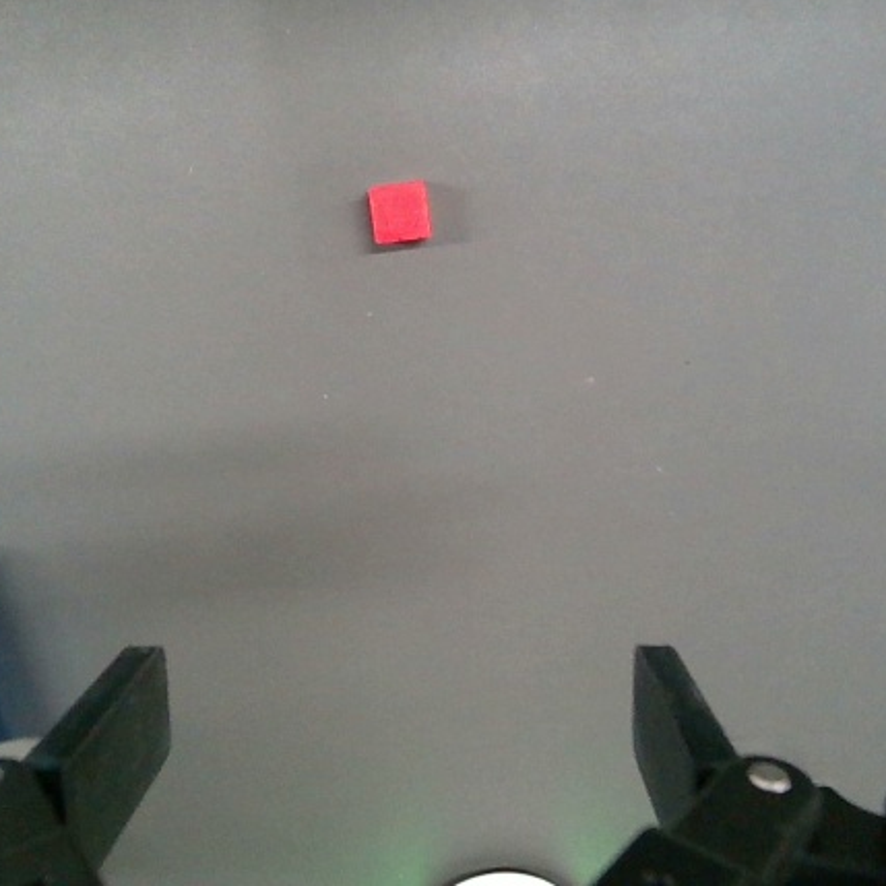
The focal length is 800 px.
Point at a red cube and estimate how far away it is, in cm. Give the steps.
Location: (401, 213)
Opposite edges: (396, 182), (404, 242)
Span in the image = √((404 - 396)² + (242 - 182)²) = 61 px
Real span ≈ 3.9 cm
Distance from the camera = focal length × real span / span in the image = 800 × 3.9 / 61 = 51.1 cm
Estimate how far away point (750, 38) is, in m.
0.514
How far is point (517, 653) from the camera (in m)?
0.616
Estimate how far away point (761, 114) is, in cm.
52.5
